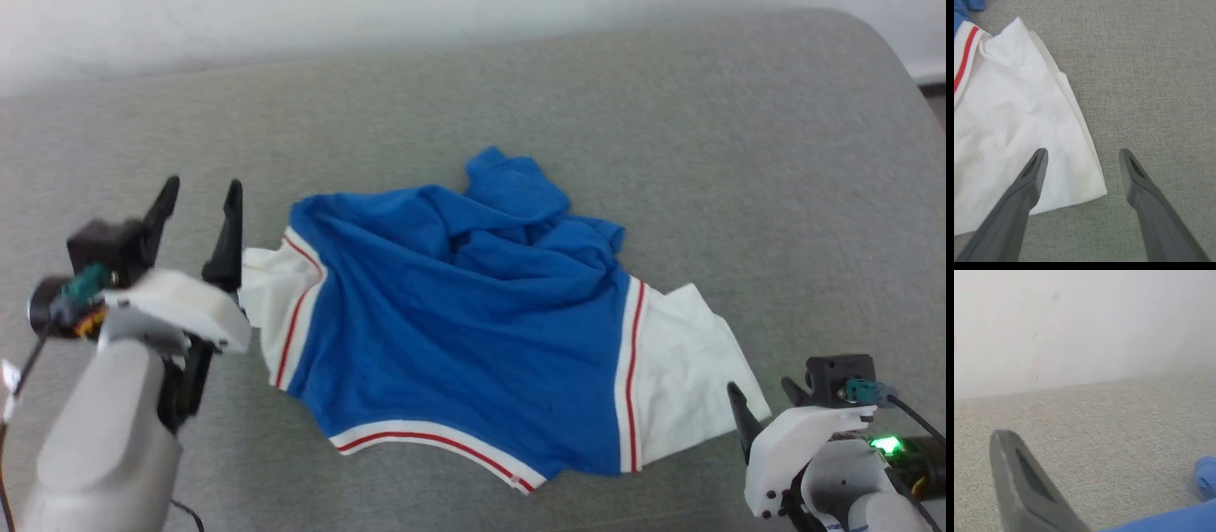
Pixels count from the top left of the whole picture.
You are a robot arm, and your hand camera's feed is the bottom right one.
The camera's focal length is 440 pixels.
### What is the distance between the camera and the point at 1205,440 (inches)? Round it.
17 in, roughly.

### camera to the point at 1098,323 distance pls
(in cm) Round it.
The point at 1098,323 sits about 59 cm away.

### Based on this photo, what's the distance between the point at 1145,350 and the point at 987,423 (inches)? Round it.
Straight line: 13 in.

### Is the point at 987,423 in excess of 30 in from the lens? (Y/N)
N

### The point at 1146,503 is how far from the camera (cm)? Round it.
Depth: 33 cm.

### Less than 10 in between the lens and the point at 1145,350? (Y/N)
N

